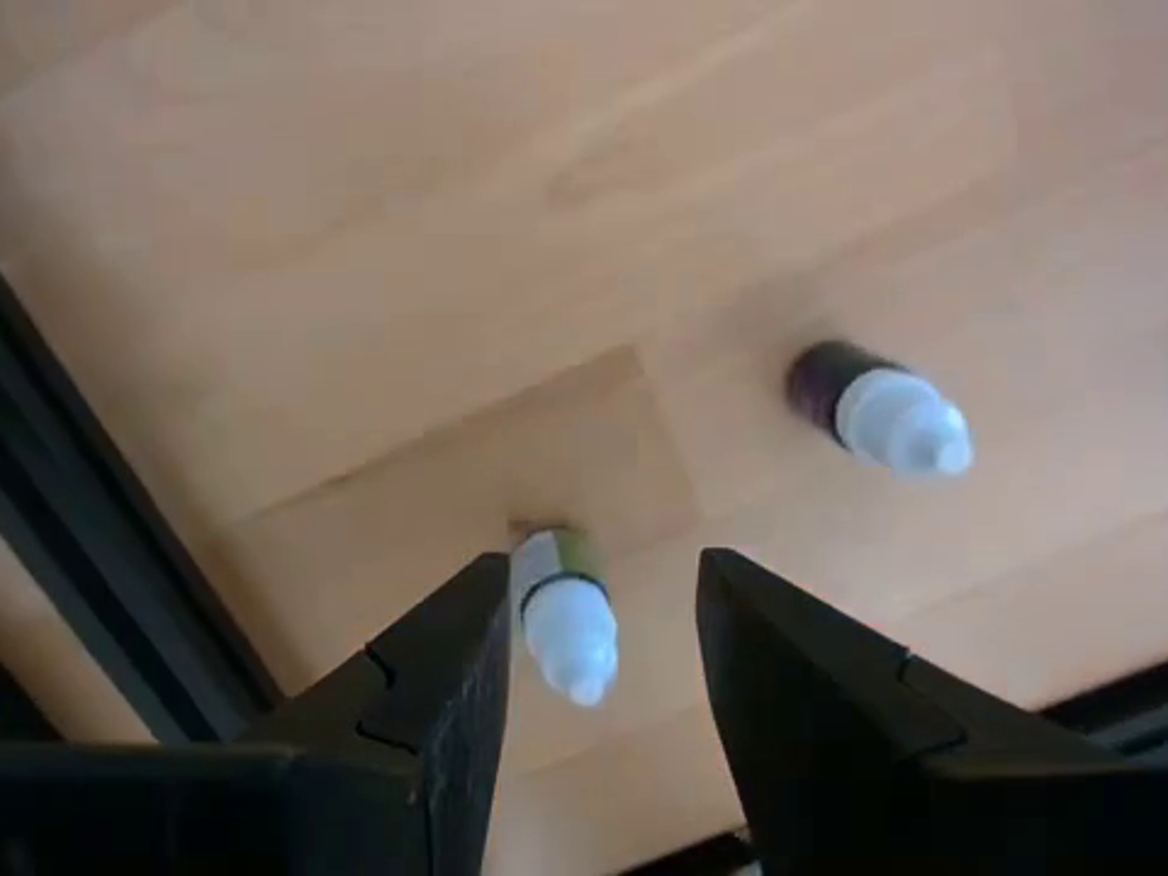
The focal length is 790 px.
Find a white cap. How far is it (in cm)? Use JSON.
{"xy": [568, 619], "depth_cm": 16.0}
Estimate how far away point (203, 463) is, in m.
0.17
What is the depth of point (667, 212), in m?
0.17
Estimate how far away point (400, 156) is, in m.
0.15
